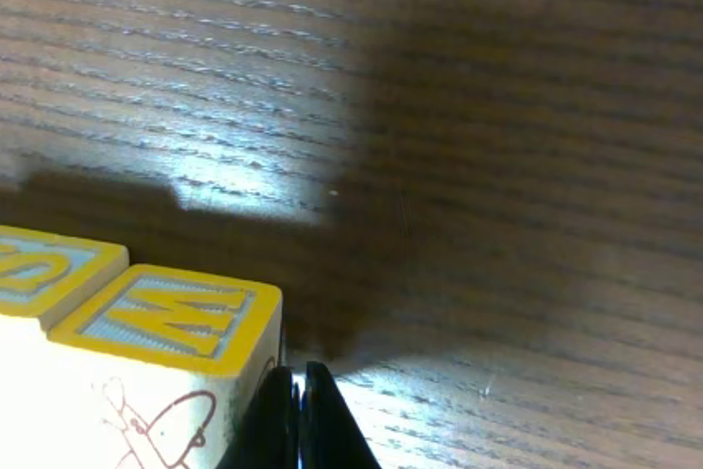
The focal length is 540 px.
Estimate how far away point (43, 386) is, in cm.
7.9
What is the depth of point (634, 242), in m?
0.083
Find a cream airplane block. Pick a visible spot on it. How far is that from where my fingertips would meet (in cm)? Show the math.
Where the fingertips would meet: pixel (287, 410), depth ≈ 9.5 cm
Cream airplane block: pixel (166, 345), depth ≈ 7.8 cm
Ahead = object depth − fingertip depth = 7.8 − 9.5 = -1.7 cm
Right of the fingertips ≈ -1.7 cm
Down from the fingertips ≈ -1.6 cm
Straight-line distance = √(ahead² + right² + down²) = √((-1.7)² + (-1.7)² + (-1.6)²) = 2.9 cm
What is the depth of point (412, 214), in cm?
8.9
